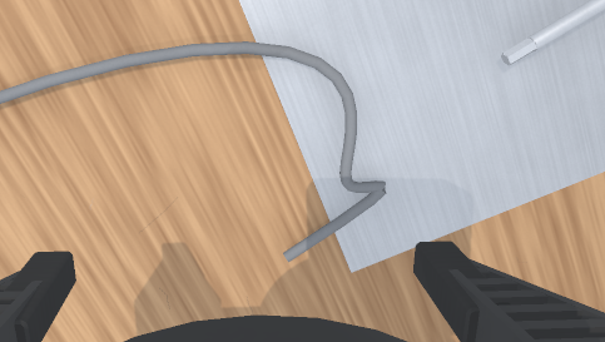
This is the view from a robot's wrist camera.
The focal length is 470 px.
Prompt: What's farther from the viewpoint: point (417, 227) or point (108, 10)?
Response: point (417, 227)

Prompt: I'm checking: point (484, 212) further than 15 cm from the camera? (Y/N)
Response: Y

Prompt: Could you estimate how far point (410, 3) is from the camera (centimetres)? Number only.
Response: 17.1

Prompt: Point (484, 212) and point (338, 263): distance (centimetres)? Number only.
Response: 6.2

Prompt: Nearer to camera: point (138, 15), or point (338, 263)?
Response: point (138, 15)

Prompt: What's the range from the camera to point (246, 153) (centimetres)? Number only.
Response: 18.0

